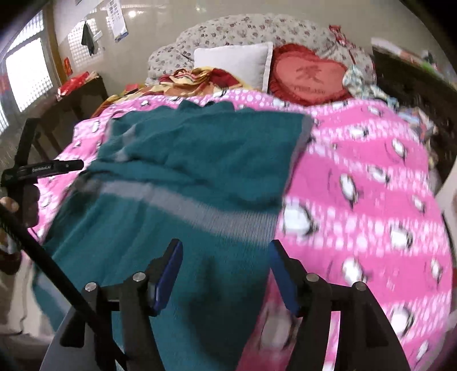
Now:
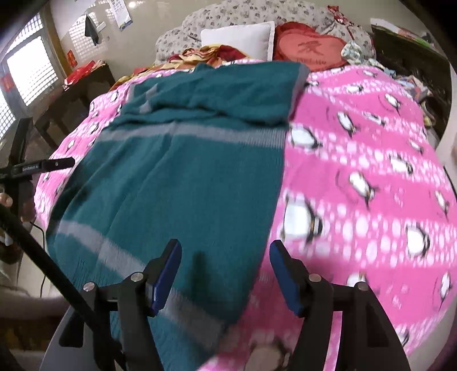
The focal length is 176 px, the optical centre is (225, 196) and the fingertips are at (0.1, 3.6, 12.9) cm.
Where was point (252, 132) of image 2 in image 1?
[237, 217]
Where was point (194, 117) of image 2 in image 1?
[172, 181]
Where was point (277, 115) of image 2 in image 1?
[270, 194]
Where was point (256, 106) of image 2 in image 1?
[245, 178]
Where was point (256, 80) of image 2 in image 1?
[248, 139]
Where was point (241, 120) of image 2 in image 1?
[226, 195]
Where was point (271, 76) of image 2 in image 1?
[266, 133]
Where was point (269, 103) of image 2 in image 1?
[261, 174]
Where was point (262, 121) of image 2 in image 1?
[250, 202]
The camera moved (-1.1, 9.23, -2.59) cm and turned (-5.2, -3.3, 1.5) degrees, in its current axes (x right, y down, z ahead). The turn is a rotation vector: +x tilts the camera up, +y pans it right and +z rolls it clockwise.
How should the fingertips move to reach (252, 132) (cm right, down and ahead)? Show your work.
Match in image 1: (237, 217)
Lens distortion: small
Corrected for the turn = (237, 217) rotated by (5.2, 3.3, -1.5) degrees = (247, 201)
Shift in y = 201 - 132 = 69 px
Pixels from centre = 201 - 196 = 5 px
Depth = (focal length * move down - pixels from centre * move ahead) / shift = (176 * 9.23 - 5 * (-2.59)) / 69 = (1624.48 - (-12.95)) / 69 = 1637.43 / 69 = 23.7 cm
Right of the camera ≈ 3.8 cm
Down from the camera ≈ -9.1 cm
From the fingertips = (right, down, depth) - fingertips = (3.8, -9.1, 23.7) - (0.1, 3.6, 12.9) = (3.7, -12.7, 10.8) cm
Would closing now pinch that exact spot? no
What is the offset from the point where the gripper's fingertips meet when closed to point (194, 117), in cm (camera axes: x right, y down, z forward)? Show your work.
Match in image 1: (172, 181)
Lens distortion: too large to triangulate
Estimated depth ≈ 27.1 cm
Right of the camera ≈ -5.2 cm
Down from the camera ≈ -13.3 cm
From the fingertips = (right, down, depth) - fingertips = (-5.2, -13.3, 27.1) - (0.1, 3.6, 12.9) = (-5.3, -16.9, 14.2) cm
Would closing now pinch that exact spot? no
